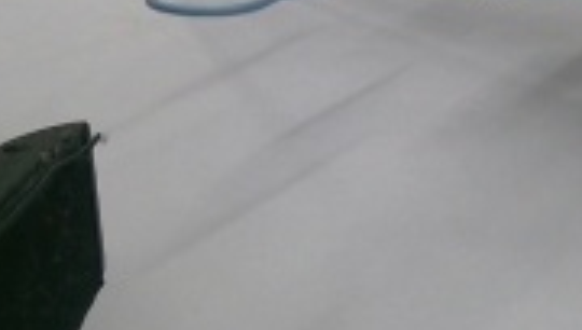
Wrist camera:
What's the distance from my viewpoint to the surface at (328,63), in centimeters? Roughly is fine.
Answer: 38 centimeters, roughly.
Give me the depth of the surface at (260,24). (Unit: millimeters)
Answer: Estimated at 408 millimeters.
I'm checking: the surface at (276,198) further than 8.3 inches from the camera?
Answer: Yep.
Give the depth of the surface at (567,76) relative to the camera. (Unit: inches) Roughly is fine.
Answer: Its depth is about 15 inches.
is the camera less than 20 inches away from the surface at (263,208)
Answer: Yep.
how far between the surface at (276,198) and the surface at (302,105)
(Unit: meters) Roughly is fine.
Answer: It comes to 0.06 meters.
